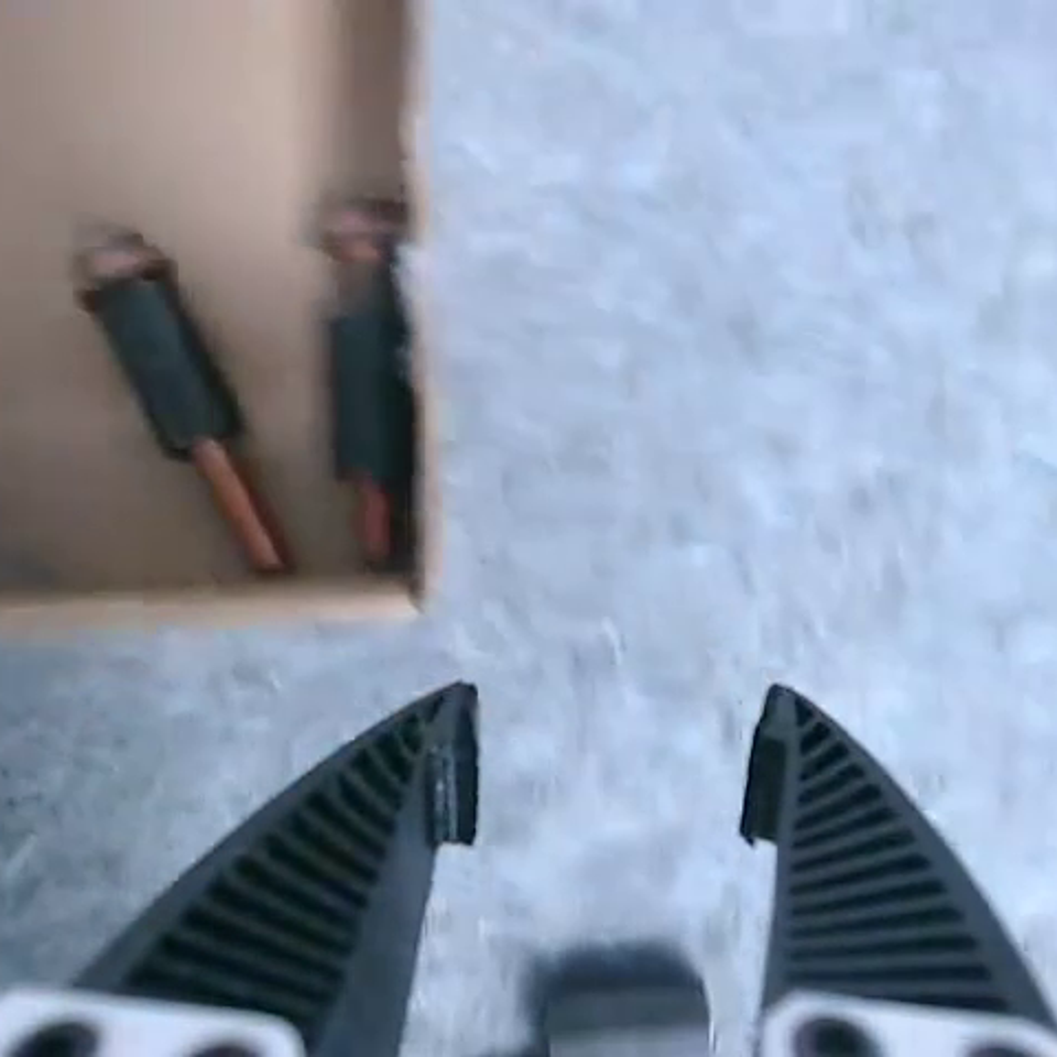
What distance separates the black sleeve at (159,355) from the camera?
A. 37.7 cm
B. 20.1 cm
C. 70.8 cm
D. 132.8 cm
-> B
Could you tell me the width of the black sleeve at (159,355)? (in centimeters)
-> 1.7 cm
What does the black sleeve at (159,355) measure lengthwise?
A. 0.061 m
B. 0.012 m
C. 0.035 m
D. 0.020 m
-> C
